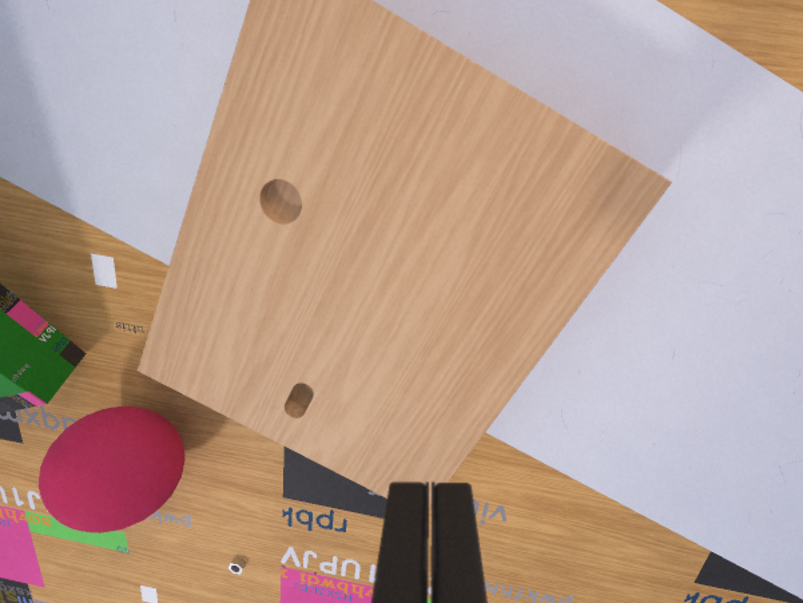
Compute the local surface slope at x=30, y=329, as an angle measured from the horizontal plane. 90 deg
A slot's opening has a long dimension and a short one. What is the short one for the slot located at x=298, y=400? 1 centimeter
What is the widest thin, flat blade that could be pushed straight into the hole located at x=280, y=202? 2 centimeters
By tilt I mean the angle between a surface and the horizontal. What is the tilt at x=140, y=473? 64 deg
